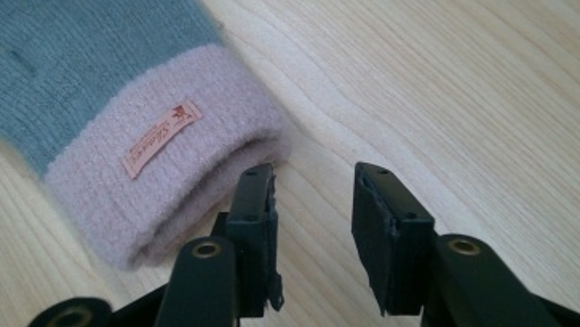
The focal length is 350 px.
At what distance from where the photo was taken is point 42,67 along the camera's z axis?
144 mm

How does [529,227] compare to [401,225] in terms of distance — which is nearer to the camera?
[401,225]

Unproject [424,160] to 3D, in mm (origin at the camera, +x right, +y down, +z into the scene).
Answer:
(60, -1, 155)

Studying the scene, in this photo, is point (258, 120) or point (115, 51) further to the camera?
point (115, 51)

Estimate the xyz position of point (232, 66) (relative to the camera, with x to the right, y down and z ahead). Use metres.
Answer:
(-0.022, -0.037, 0.131)

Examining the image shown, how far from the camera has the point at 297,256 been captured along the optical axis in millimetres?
141

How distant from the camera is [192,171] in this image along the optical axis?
109 millimetres

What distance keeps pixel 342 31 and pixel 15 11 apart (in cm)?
14.9

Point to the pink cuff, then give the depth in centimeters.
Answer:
[187, 174], 10.8 centimeters

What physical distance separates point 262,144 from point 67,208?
7.0 cm

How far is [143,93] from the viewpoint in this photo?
0.398 feet

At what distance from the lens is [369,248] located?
0.09 m

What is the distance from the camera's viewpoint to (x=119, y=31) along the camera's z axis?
155 millimetres

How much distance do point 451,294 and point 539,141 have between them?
13.5cm

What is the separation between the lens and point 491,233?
14.7cm

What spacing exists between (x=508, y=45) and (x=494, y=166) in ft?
0.21

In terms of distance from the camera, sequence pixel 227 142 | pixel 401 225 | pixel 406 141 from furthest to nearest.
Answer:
pixel 406 141 → pixel 227 142 → pixel 401 225

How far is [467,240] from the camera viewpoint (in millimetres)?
72
